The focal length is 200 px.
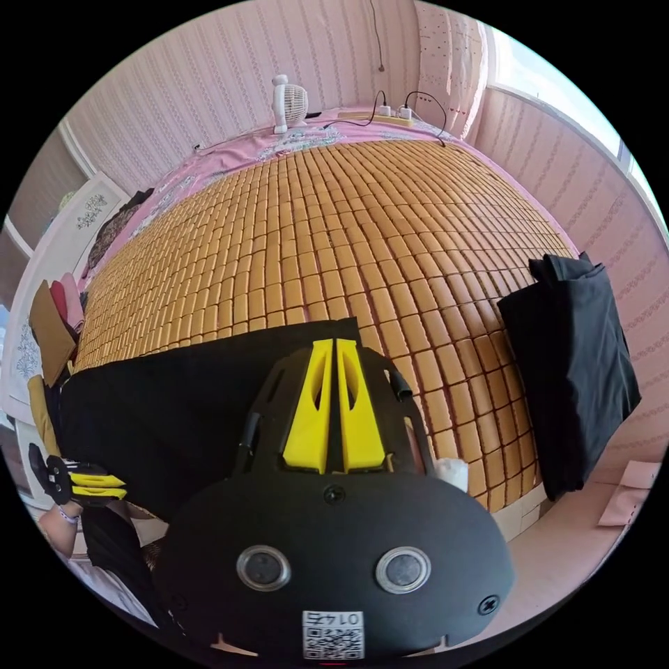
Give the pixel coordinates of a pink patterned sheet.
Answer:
[230, 157]

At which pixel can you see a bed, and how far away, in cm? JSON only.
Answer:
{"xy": [390, 231], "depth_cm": 24.0}

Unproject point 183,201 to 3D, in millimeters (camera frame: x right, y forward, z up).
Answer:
(-497, 420, 458)

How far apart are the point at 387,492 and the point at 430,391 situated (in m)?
0.147

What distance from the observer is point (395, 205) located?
0.861 ft

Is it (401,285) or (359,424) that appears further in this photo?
(401,285)

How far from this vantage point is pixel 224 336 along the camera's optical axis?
0.716 feet

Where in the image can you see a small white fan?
[290, 100]

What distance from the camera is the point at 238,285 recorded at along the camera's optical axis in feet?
0.796

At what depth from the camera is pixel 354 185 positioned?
29.4cm

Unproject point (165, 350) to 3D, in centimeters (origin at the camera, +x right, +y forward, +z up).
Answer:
(-24.4, 21.7, -1.3)

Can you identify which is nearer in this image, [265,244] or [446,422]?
[446,422]

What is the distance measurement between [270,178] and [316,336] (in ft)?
1.436

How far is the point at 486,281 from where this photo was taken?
0.646 ft

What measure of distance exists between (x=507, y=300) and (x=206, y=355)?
32.5 centimetres

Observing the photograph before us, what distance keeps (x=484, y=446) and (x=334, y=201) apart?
39.4 centimetres

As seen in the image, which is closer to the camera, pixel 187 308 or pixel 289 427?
pixel 289 427

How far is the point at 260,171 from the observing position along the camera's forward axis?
0.383 meters

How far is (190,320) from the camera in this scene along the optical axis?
236mm

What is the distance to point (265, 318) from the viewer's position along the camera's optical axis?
0.720 feet
